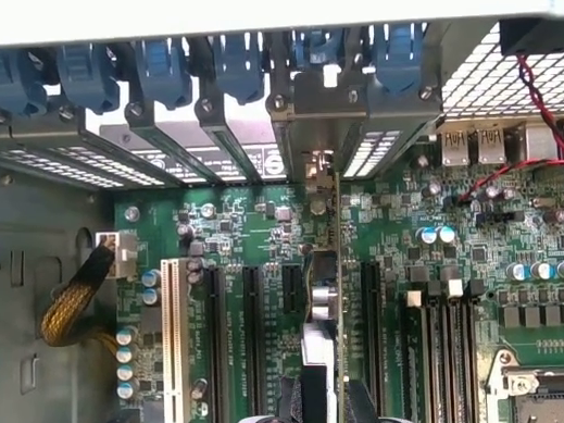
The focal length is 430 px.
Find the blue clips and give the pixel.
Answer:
(315, 47)

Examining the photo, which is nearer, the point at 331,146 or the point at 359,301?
the point at 331,146

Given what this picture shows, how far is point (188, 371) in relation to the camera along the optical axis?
220 millimetres

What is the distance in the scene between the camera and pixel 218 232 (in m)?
0.23

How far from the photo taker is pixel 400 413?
0.21 metres

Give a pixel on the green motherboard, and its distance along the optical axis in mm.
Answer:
(485, 246), 221 mm

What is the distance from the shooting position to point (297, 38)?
0.377ft

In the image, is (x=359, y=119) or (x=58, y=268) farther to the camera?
(x=58, y=268)

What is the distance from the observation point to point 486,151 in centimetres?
21.0

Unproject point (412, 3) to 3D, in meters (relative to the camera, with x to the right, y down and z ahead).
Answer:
(0.024, -0.038, 0.078)

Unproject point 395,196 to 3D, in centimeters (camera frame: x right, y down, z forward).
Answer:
(6.0, -0.8, 22.6)

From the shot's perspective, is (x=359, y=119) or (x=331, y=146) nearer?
(x=359, y=119)

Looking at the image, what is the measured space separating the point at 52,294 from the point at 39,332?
0.055 ft

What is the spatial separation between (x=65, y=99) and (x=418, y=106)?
9.9cm

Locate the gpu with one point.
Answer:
(322, 300)

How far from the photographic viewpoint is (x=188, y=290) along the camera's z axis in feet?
0.74

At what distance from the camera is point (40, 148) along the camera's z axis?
13.6cm

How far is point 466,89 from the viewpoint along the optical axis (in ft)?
0.52

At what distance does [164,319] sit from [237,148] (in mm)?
107

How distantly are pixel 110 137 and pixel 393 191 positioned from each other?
0.476ft
